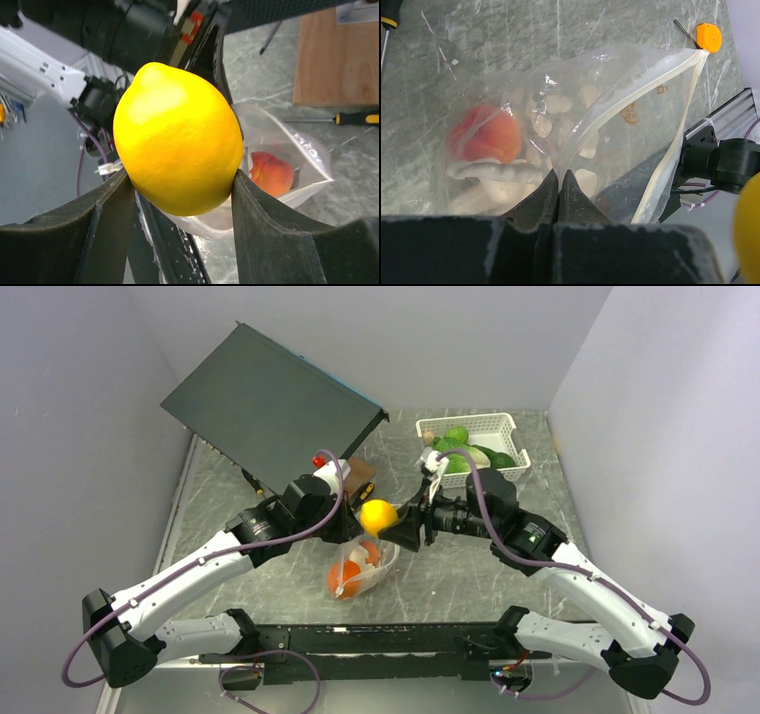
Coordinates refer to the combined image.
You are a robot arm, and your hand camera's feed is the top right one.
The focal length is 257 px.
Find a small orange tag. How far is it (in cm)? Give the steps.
Pixel: (708, 37)
Edges: (708, 23), (708, 52)
Size in the image = 52 - 23 = 29 px
Real size ≈ 5.6 cm
Distance from the camera = focal length · real size / size in the image = 257 · 5.6 / 29 = 49.6 cm
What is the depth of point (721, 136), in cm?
58.1
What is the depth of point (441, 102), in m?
0.297
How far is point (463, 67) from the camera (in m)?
0.307
